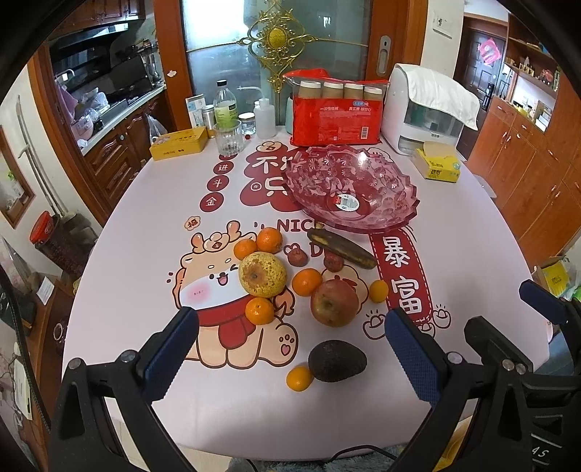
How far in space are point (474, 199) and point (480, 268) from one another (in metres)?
0.272

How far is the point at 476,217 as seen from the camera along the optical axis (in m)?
0.452

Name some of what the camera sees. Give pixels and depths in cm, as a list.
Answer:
- dark banana (341,249): 33.3 cm

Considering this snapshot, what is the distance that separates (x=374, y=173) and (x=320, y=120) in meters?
0.212

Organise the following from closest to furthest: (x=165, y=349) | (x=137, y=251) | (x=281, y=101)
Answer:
1. (x=165, y=349)
2. (x=137, y=251)
3. (x=281, y=101)

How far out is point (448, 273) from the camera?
357 mm

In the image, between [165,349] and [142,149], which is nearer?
[165,349]

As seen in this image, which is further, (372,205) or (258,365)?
(372,205)

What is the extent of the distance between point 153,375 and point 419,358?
0.103 m

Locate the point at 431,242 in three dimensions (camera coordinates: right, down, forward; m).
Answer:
(0.300, -0.008, 0.401)

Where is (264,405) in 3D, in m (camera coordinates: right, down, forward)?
(-0.033, 0.211, 0.241)

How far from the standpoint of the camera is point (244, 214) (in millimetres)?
442

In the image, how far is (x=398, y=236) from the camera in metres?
0.410

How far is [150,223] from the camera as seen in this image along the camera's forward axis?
1.414 ft

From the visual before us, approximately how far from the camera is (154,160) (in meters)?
0.593

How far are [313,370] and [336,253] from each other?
0.177m

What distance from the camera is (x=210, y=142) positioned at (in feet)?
2.103

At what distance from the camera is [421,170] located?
53.8 cm
